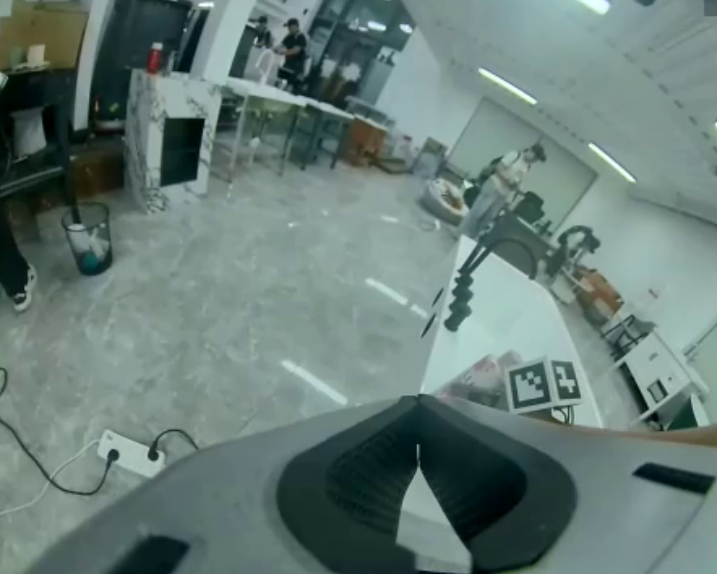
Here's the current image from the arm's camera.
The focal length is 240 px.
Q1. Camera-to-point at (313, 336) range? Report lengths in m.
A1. 1.21 metres.

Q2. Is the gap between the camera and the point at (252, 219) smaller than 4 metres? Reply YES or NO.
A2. YES.

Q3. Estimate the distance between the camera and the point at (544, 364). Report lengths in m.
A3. 0.25 metres.

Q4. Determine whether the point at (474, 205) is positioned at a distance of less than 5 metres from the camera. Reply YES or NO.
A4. YES.

